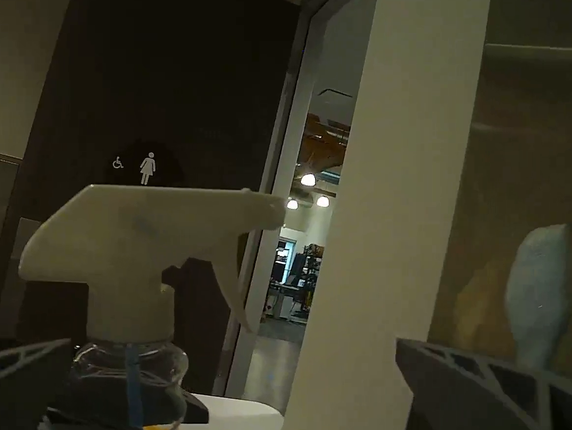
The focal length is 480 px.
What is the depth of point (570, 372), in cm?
18.0
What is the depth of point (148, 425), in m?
0.169
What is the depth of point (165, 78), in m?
1.839
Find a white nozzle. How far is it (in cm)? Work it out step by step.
Pixel: (153, 238)
Edges: (147, 343), (153, 187)
Size in the image = √((153 − 147)² + (343 − 187)²) = 156 px
Physical size ≈ 5.8 cm
Distance = focal length × physical size / size in the image = 480 × 5.8 / 156 = 17.8 cm
